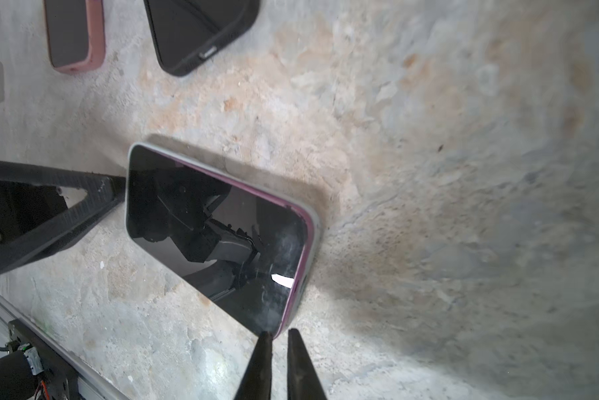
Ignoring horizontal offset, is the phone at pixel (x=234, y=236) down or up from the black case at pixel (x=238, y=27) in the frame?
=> Down
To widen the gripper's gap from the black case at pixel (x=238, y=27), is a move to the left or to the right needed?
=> Right
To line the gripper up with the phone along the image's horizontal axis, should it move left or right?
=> Left
